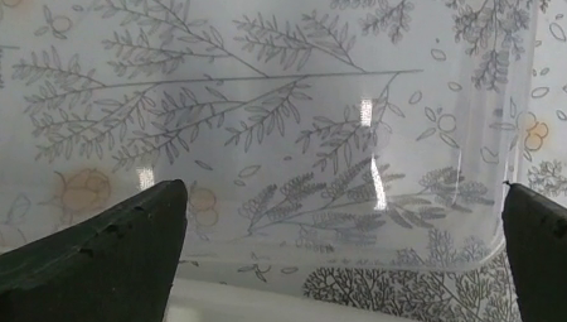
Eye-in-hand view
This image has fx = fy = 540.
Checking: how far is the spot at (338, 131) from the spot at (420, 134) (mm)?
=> about 35 millimetres
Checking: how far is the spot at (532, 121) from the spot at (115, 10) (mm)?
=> about 179 millimetres
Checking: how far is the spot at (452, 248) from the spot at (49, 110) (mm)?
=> about 173 millimetres
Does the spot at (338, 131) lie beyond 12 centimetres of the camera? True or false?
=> true
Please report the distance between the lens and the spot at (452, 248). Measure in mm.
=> about 231 millimetres
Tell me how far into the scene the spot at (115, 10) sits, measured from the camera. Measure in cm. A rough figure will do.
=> about 21 centimetres
